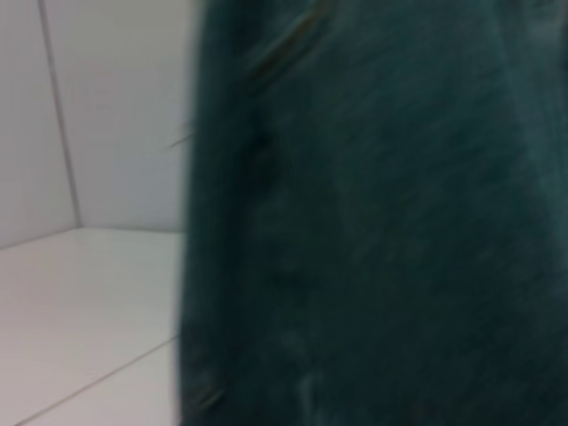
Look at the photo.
Operator: Which is the more distant of point (x=114, y=18) and point (x=135, y=392)? Answer in JSON.
Robot: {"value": "point (x=114, y=18)"}
Operator: How far is point (x=158, y=74) away from point (x=135, y=392), in inches? Answer in JSON.
Robot: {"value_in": 24.0}
Operator: Which is the closer of the two, point (x=132, y=56) or point (x=158, y=319)? Answer in JSON.
Robot: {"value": "point (x=158, y=319)"}
Operator: Could you check if point (x=59, y=265) is closer to the camera than 80 inches? Answer in JSON.
Robot: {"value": true}
Operator: Are the camera and point (x=158, y=74) separated by more than 20 inches? Answer in JSON.
Robot: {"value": true}
Operator: please estimate depth for point (x=77, y=93)
(in inches) Answer in JSON.
Robot: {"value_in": 39.5}
